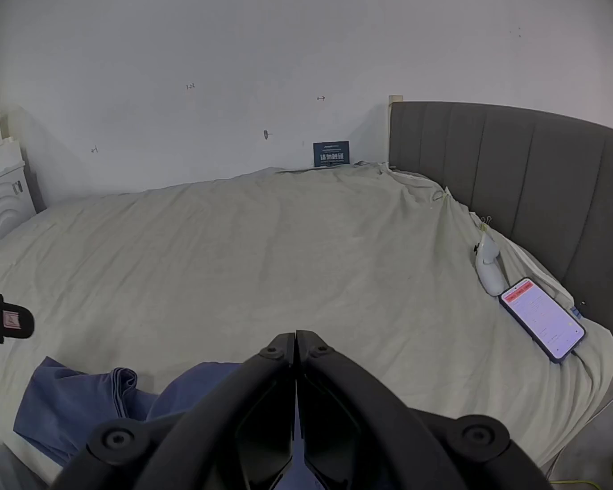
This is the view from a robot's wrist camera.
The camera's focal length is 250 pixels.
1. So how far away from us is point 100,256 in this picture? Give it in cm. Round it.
52 centimeters.
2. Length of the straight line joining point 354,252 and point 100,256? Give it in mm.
630 millimeters.
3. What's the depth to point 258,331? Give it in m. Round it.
0.35 meters.
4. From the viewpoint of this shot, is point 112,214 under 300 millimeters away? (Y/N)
N.
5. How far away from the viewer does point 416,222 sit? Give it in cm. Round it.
57 centimeters.
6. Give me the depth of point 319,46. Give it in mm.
918 millimeters.
